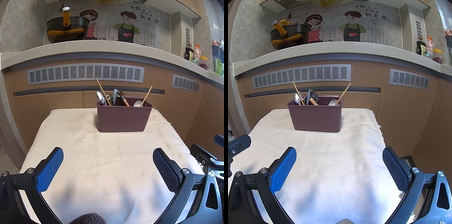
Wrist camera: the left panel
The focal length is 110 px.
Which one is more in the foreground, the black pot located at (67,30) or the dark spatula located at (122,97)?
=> Should be the dark spatula.
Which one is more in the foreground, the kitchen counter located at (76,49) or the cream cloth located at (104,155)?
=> Should be the cream cloth.
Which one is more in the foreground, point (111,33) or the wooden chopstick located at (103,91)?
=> Should be the wooden chopstick located at (103,91).
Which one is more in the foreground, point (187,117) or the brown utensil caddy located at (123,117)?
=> Should be the brown utensil caddy located at (123,117).
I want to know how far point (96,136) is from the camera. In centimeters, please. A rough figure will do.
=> 35 centimeters, roughly.
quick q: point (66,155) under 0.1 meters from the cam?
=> no
